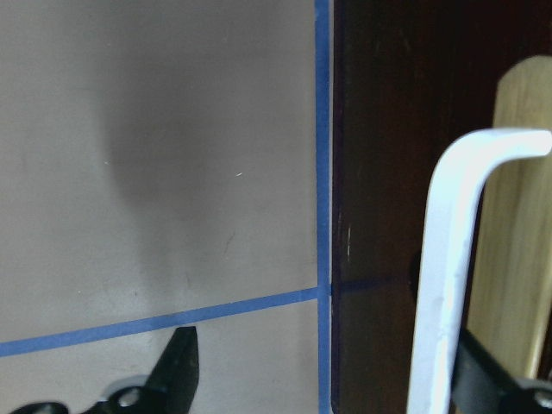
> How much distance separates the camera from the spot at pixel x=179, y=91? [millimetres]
About 234 millimetres.
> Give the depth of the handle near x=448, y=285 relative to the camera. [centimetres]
About 13.1 centimetres.
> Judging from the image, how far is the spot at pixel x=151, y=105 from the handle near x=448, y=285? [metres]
About 0.185 metres.
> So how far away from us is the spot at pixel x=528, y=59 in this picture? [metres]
About 0.132 metres.
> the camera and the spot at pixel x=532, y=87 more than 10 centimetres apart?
Yes.
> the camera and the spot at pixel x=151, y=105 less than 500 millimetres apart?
Yes.
